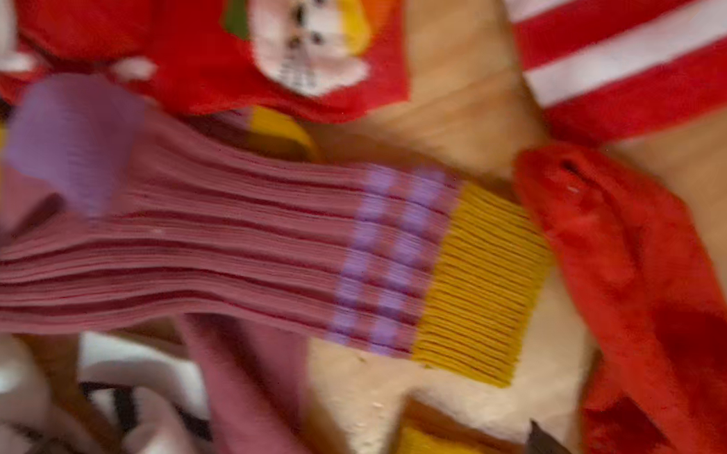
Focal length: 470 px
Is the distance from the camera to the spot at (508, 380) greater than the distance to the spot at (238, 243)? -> Yes
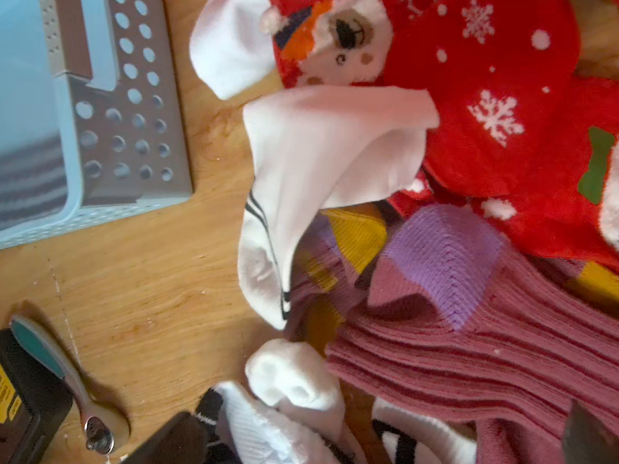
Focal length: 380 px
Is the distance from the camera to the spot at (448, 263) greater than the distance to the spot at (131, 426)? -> No
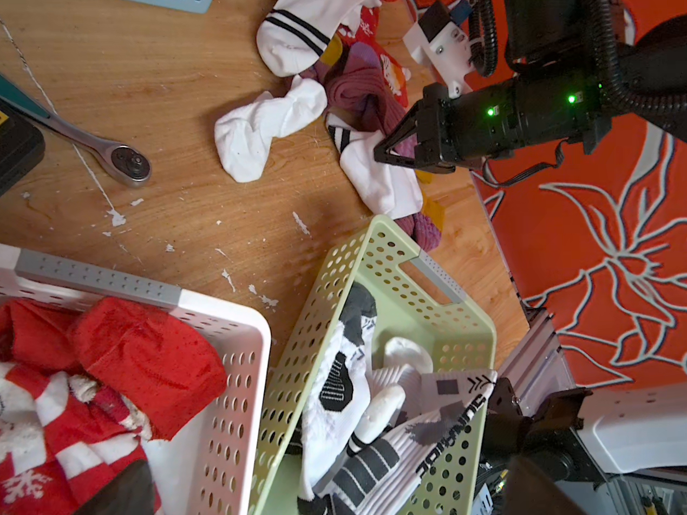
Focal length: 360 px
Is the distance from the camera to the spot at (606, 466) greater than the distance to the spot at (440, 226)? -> No
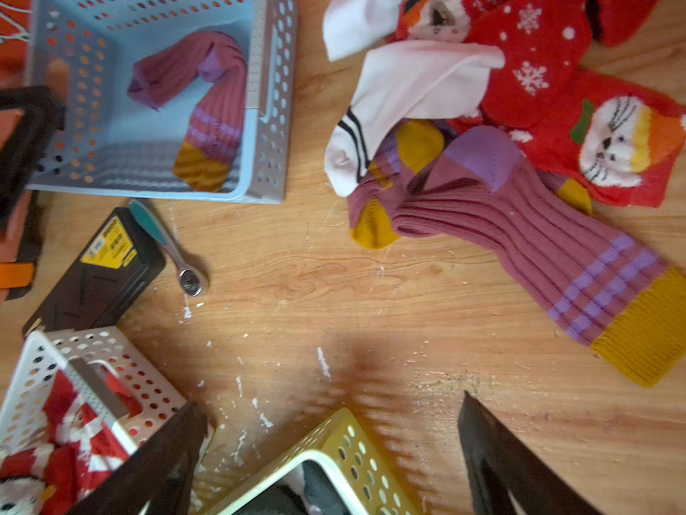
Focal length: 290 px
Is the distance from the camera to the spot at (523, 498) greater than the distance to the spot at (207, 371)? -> No
